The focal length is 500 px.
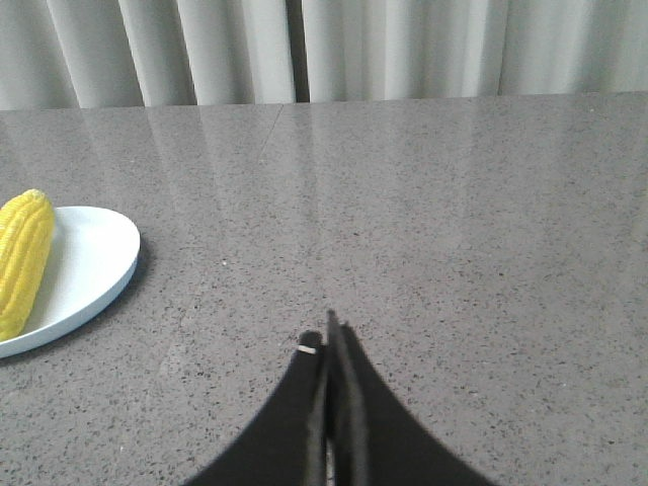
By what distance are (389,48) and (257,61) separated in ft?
0.639

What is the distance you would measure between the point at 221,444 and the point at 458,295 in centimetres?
19.5

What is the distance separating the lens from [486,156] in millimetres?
562

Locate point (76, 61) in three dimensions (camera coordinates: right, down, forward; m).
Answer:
(-0.367, -0.255, 0.755)

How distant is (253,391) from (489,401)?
0.460 feet

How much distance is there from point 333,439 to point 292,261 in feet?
1.062

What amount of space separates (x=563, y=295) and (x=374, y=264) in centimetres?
14.0

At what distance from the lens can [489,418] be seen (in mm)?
282

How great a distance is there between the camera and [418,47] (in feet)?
2.349

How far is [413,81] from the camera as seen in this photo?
739 millimetres

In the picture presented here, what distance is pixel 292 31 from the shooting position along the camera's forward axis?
72.4 centimetres

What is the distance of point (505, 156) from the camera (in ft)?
1.832

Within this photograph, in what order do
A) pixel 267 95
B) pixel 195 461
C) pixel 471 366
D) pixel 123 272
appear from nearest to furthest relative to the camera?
1. pixel 195 461
2. pixel 471 366
3. pixel 123 272
4. pixel 267 95

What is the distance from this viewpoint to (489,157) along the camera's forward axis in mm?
559

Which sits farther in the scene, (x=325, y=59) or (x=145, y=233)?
(x=325, y=59)

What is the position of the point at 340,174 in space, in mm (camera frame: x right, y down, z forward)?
(22, -62, 549)

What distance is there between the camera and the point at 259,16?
27.78 inches

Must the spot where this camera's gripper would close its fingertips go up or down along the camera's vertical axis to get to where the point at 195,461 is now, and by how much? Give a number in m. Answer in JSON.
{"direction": "down", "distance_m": 0.092}

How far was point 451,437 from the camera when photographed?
10.76 inches

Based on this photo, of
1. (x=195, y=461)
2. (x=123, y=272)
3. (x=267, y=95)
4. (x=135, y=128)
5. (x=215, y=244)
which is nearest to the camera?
(x=195, y=461)

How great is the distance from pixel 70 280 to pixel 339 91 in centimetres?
49.3

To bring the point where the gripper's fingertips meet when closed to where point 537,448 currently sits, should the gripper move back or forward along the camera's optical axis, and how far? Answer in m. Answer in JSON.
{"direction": "forward", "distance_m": 0.149}

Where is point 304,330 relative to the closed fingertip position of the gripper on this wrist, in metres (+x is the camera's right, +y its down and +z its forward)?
(-0.015, 0.038, 0.233)

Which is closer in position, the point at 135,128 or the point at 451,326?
the point at 451,326

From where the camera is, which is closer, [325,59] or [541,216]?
[541,216]

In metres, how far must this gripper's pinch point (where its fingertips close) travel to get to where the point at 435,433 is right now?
0.188

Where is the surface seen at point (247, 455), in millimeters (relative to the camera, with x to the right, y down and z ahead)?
(-10, 30, 68)
